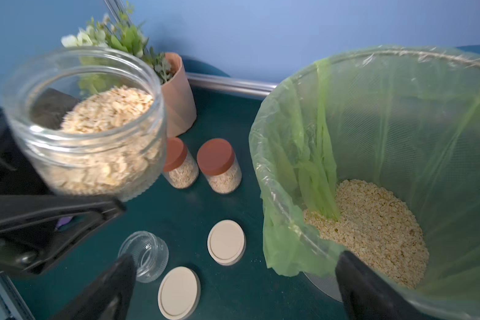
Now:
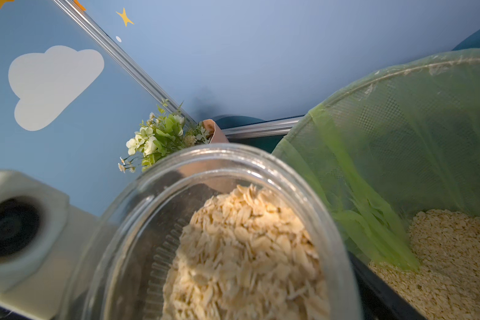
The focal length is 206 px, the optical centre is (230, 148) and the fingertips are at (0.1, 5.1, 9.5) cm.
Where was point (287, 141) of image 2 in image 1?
[290, 82]
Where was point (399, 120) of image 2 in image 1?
[374, 95]
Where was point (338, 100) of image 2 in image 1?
[342, 60]
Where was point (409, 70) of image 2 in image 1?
[405, 52]
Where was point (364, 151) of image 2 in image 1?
[336, 116]
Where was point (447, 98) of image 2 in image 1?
[416, 85]
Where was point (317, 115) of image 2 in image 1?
[322, 67]
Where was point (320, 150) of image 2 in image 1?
[308, 101]
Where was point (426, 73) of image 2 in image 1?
[415, 58]
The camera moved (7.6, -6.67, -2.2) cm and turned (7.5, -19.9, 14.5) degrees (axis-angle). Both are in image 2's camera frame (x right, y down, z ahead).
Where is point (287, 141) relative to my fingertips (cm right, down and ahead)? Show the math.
In image 1: (290, 82)
Lens distortion: small
Corrected for the turn = (290, 82) rotated by (-7.5, 19.9, -14.5) degrees = (356, 78)
Shift in x = 356 − 287 = 69 px
Pixels from centre = 356 − 230 = 126 px
Depth = (focal length × move right − pixels from centre × move ahead) ÷ shift = (206 × 7.6 − 126 × (-2.2)) ÷ 69 = (1565.6 − (-277.2)) ÷ 69 = 1842.8 ÷ 69 = 26.7 cm
Right of the camera ≈ 7.3 cm
Down from the camera ≈ -0.8 cm
Offset = (right, down, depth) − fingertips = (7.3, -0.8, 26.7) − (0.1, 5.1, 9.5) = (7.2, -5.9, 17.2) cm
Is that point where the fingertips would close? no
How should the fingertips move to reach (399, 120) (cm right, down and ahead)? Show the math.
In image 1: (374, 95)
Lens distortion: small
Corrected for the turn = (374, 95) rotated by (-7.5, 19.9, -14.5) degrees = (485, 52)
Shift in x = 485 − 399 = 86 px
Pixels from centre = 485 − 230 = 255 px
Depth = (focal length × move right − pixels from centre × move ahead) ÷ shift = (206 × 7.6 − 255 × (-2.2)) ÷ 86 = (1565.6 − (-561)) ÷ 86 = 2126.6 ÷ 86 = 24.7 cm
Right of the camera ≈ 20.2 cm
Down from the camera ≈ -3.0 cm
Offset = (right, down, depth) − fingertips = (20.2, -3.0, 24.7) − (0.1, 5.1, 9.5) = (20.1, -8.1, 15.2) cm
Is that point where the fingertips would close? no
